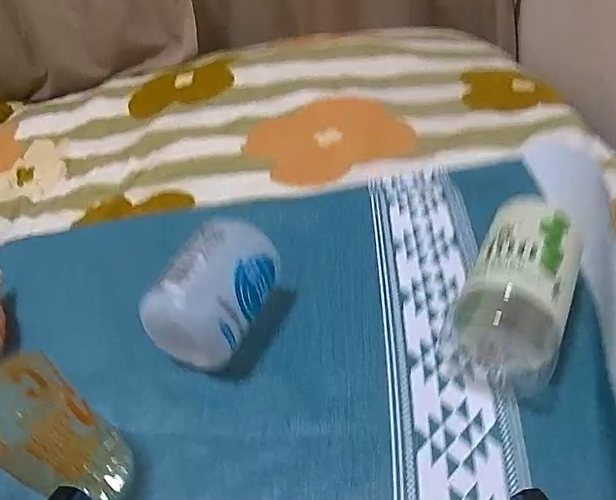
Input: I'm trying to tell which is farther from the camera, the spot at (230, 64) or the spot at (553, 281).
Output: spot at (230, 64)
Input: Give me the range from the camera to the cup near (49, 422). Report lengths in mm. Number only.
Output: 190
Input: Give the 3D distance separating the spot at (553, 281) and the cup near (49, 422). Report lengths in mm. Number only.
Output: 258
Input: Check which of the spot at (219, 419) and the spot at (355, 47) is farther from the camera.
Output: spot at (355, 47)
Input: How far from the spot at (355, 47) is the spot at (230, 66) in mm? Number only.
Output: 292
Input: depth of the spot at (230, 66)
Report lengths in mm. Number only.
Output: 1088
